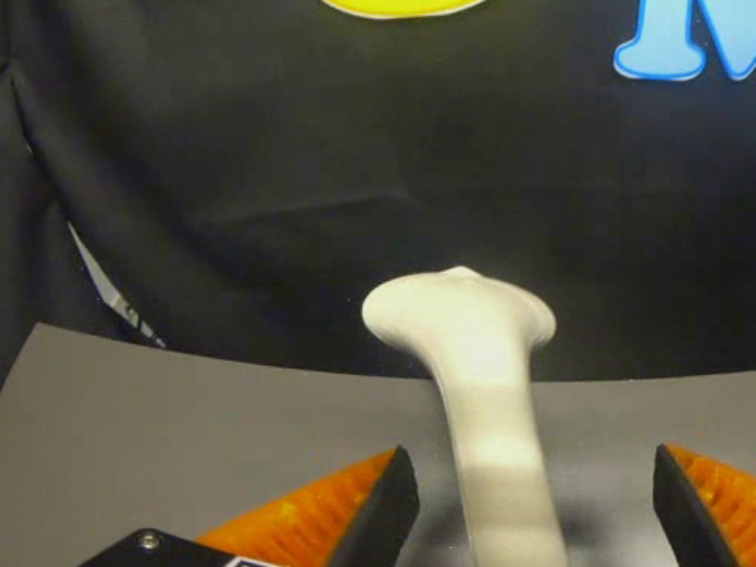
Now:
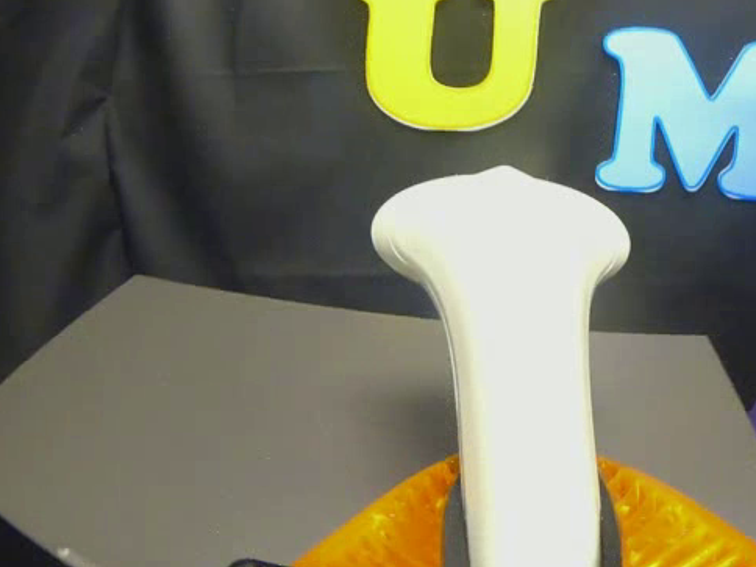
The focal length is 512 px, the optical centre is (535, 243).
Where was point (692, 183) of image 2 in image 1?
[739, 70]
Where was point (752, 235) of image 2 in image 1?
out of view
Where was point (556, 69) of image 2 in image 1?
out of view
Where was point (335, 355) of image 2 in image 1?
[284, 462]
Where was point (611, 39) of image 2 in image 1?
out of view
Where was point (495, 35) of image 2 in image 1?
out of view
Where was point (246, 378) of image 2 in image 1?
[187, 507]
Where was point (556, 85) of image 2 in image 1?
out of view
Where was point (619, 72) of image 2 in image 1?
out of view
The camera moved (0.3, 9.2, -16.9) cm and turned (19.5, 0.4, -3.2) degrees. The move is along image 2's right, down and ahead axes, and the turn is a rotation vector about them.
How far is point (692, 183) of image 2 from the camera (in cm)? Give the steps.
In image 1: (739, 70)
Lens distortion: too large to triangulate
Estimated depth ≈ 81.7 cm
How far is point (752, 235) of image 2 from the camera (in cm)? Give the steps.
In image 1: out of view, so can't triangulate
Estimated depth ≈ 84.2 cm
